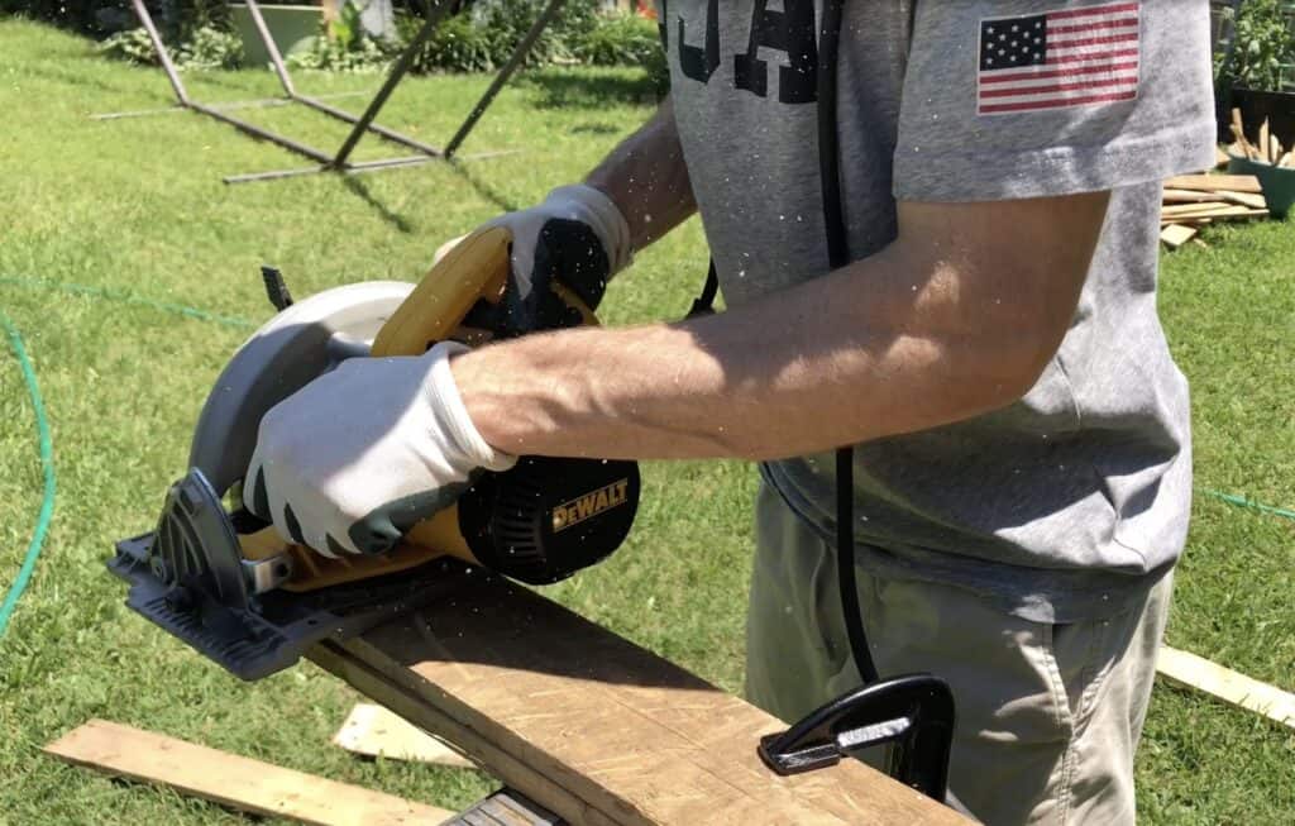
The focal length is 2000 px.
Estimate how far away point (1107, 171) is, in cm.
99.4
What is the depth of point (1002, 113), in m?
0.995
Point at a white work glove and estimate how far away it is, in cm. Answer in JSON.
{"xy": [366, 453], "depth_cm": 113.4}
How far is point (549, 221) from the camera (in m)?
1.313
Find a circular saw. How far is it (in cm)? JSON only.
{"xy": [358, 593], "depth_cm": 123.7}
